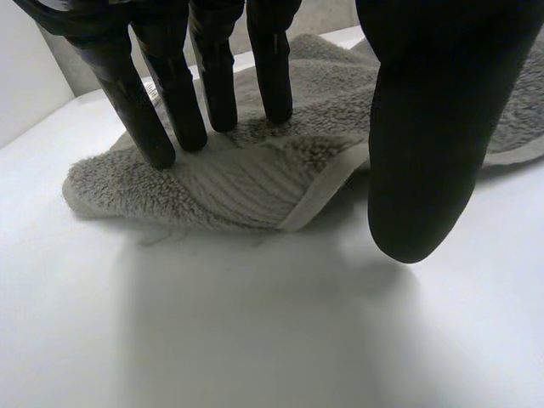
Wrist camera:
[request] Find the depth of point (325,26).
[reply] ~24.6 inches
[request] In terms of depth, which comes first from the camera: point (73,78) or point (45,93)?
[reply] point (45,93)
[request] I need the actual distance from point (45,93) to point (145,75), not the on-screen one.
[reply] ~6.8 inches
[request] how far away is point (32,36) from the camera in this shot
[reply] ~21.7 inches
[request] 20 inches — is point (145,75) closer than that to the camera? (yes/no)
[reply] no
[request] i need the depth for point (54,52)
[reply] ~23.5 inches
